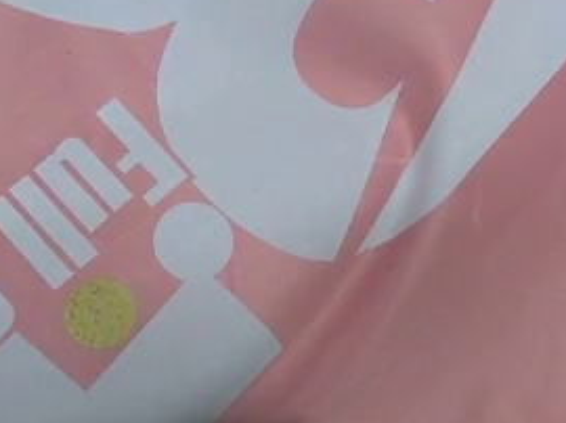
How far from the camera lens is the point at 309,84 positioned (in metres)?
0.16

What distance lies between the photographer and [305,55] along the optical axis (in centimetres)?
15.9

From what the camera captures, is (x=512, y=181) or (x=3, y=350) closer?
(x=3, y=350)

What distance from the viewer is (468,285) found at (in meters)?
0.16

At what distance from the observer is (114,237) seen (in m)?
0.15

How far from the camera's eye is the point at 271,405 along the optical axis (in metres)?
0.15

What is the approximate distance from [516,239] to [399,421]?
44 mm

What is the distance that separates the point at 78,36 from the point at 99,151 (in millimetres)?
21

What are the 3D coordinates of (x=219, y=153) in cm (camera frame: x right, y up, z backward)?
(-1.2, 1.0, -15.4)

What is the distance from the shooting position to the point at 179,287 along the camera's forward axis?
0.488 ft

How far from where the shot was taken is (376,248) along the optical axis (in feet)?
0.51

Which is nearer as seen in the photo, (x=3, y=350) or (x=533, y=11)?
(x=3, y=350)

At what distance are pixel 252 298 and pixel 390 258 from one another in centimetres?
2.8

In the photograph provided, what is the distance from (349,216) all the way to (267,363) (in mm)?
32

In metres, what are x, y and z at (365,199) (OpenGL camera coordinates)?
(0.016, 0.002, -0.156)

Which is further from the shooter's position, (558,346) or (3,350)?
(558,346)

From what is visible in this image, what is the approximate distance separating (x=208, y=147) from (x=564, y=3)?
0.08 metres

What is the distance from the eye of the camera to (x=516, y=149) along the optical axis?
0.540 feet

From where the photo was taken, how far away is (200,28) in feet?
0.52

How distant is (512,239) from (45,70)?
0.309 feet

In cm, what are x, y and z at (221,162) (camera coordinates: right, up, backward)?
(-1.1, 0.9, -15.4)
